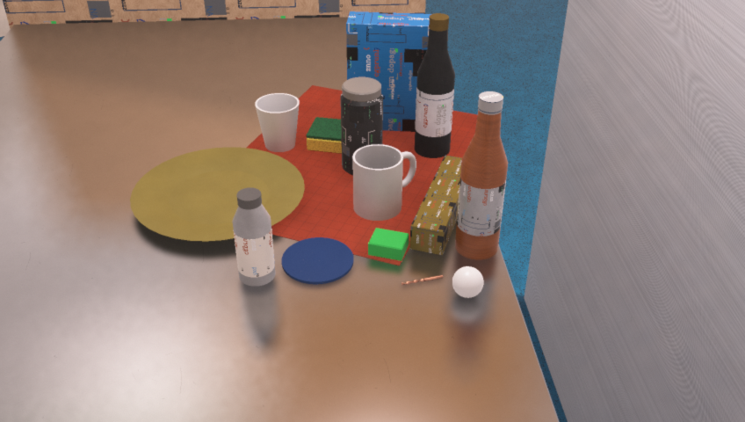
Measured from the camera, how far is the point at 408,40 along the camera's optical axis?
126.7 centimetres

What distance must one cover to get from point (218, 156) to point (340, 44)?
0.53 m

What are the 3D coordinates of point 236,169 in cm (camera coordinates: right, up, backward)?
(-21.7, 6.7, -124.7)

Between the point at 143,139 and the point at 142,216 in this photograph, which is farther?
the point at 143,139

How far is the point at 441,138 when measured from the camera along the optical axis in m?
1.27

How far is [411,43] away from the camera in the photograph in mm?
1269

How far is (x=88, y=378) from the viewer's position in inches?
34.76

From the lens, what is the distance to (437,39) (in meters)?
1.19

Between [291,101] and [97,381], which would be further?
[291,101]

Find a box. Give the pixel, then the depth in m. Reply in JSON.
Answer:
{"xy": [389, 60], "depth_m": 1.289}

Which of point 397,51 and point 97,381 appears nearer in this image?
point 97,381

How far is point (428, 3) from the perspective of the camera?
4.54 meters

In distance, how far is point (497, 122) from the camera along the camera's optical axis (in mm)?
966

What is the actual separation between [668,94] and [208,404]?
943mm

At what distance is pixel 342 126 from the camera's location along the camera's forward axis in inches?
47.38

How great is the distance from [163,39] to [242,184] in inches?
25.58

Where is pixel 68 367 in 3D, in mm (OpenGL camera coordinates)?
(-350, -180, -897)

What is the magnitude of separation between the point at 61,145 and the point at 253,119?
32.7 cm
